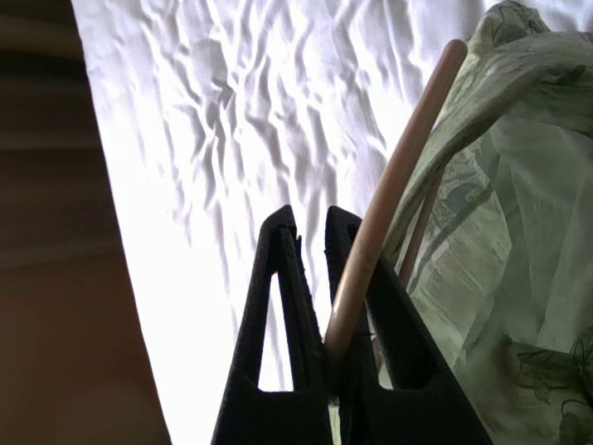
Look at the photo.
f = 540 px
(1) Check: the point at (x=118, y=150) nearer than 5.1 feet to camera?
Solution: yes
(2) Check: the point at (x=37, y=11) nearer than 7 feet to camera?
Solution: yes
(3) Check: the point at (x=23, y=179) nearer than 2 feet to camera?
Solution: no
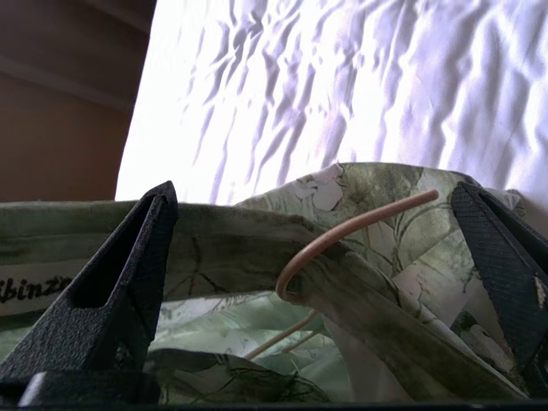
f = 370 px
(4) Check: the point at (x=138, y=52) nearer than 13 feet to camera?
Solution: yes
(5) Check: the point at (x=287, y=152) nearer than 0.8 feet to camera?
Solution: no
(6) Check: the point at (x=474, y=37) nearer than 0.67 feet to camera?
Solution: no
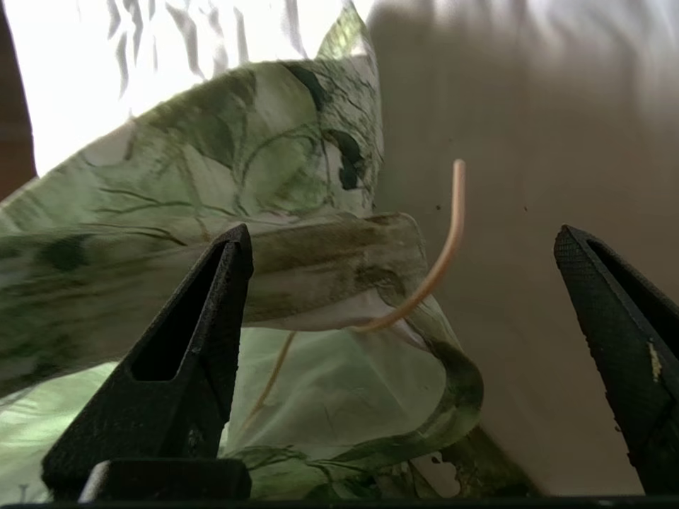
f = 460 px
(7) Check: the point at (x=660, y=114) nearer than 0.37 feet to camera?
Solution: no
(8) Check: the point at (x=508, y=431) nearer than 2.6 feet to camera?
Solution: yes
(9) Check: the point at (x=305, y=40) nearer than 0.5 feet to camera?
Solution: no
